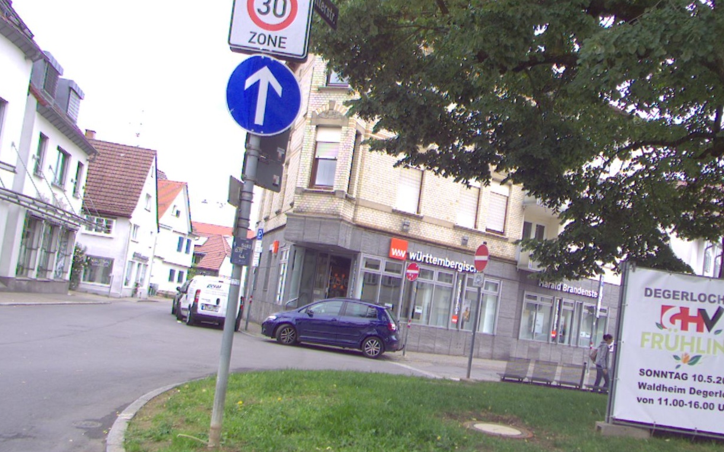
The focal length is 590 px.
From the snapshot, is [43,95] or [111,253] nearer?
[43,95]

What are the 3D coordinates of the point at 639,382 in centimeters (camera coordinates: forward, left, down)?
(637, -323, 175)

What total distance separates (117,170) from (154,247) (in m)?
6.66

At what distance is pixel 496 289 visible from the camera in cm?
2316

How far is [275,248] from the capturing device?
950 inches

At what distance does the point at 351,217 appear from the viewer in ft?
66.0

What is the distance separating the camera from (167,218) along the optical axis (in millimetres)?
53265

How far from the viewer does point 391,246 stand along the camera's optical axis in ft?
67.8

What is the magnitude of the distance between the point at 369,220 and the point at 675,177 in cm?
1011

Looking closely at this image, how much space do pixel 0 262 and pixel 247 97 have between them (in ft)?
74.7

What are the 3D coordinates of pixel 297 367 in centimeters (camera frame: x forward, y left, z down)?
(1213, 130, 282)

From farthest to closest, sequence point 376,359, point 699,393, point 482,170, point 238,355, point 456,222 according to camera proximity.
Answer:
point 456,222 → point 376,359 → point 238,355 → point 482,170 → point 699,393

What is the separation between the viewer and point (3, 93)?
21969 millimetres

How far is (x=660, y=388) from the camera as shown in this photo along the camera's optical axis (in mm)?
6307

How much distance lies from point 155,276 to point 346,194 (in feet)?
125

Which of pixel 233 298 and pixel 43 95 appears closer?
pixel 233 298

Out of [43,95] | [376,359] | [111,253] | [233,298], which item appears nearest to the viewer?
[376,359]

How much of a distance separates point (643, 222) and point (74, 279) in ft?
114

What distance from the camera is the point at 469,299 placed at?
23.0 m

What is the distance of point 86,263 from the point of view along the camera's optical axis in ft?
124

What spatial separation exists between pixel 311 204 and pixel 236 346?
21.3 feet

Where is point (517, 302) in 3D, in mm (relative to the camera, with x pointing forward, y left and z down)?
(23406, -6407, 3022)
